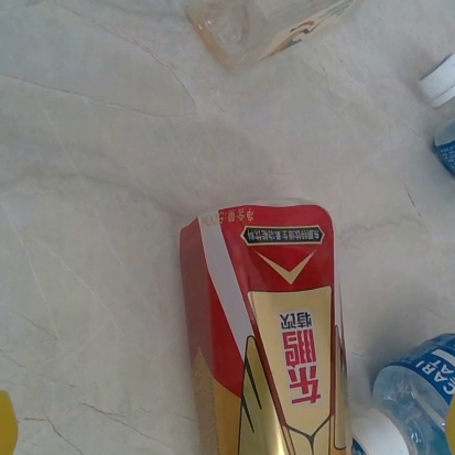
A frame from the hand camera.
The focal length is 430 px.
tool tip to the red-and-gold bottle at pixel (267, 359), distance please
1: 1.4 inches
2: 0.3 inches
3: 0.7 inches
4: 3.1 inches
4
